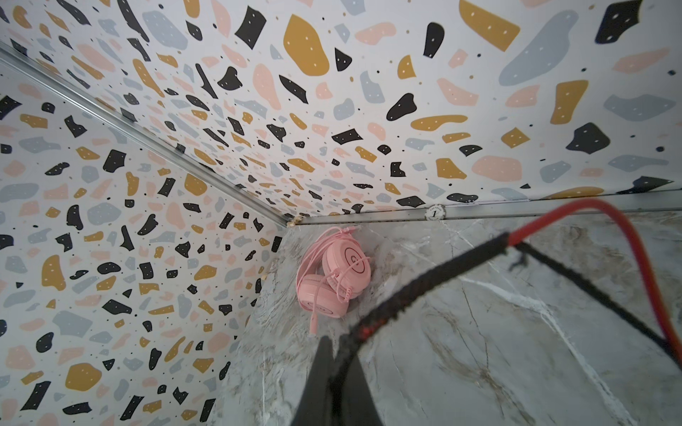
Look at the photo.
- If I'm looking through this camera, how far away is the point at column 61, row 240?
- 22.0 inches.
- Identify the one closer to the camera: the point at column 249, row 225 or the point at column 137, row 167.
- The point at column 137, row 167.
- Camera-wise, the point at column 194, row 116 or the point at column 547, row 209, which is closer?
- The point at column 547, row 209.
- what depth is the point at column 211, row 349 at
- 28.9 inches.
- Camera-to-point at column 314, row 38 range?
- 10.6 inches.
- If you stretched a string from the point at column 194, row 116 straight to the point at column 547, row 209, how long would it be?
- 25.0 inches.
